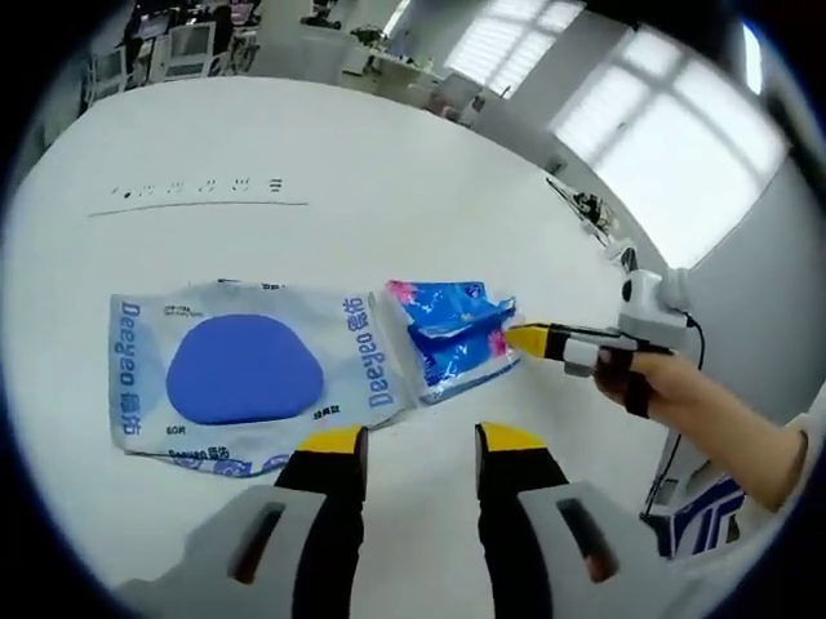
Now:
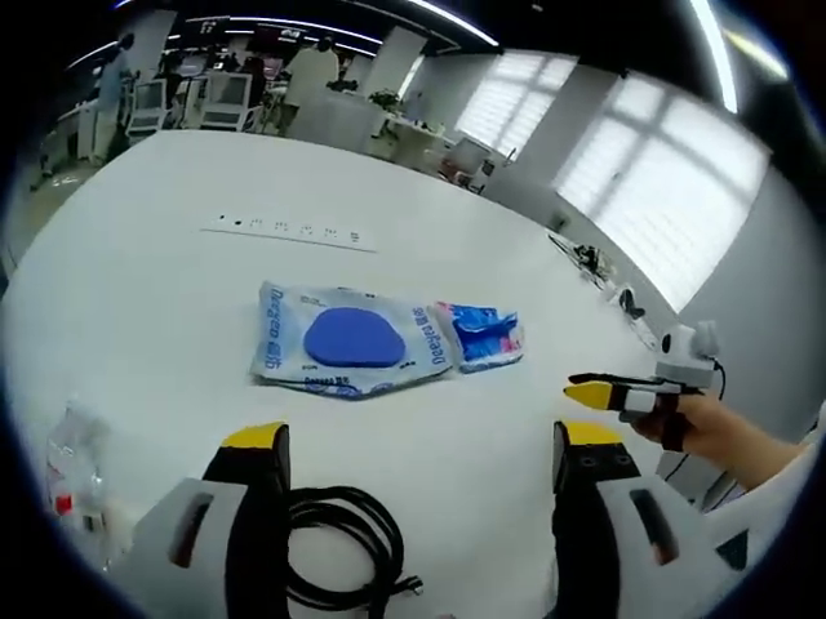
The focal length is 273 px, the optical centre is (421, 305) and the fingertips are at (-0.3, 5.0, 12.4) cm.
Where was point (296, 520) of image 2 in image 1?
out of view
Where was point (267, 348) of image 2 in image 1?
[121, 405]
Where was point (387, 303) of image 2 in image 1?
[297, 298]
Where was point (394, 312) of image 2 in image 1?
[308, 313]
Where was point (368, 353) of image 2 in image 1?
[261, 397]
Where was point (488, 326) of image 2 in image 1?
[469, 325]
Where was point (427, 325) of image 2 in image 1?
[366, 332]
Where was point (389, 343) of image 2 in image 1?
[296, 374]
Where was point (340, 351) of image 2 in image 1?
[217, 398]
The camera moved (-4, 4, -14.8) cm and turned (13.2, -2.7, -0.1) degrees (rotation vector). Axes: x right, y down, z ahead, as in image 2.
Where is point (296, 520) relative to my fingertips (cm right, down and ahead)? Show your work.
Same point in image 1: out of view, so can't triangulate
Estimated depth ≈ 13.7 cm
Right of the camera ≈ -9.2 cm
Down from the camera ≈ 15.8 cm
Offset = (right, down, depth) - fingertips = (-9.2, 15.8, 13.7) - (-0.3, 5.0, 12.4) = (-8.9, 10.8, 1.3) cm
Between the fingers? no
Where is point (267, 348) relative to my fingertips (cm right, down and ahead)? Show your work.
Same point in image 1: (121, 405)
Lens distortion: too large to triangulate
Estimated depth ≈ 21.7 cm
Right of the camera ≈ -14.0 cm
Down from the camera ≈ 3.9 cm
Offset = (right, down, depth) - fingertips = (-14.0, 3.9, 21.7) - (-0.3, 5.0, 12.4) = (-13.7, -1.1, 9.3) cm
Between the fingers? no
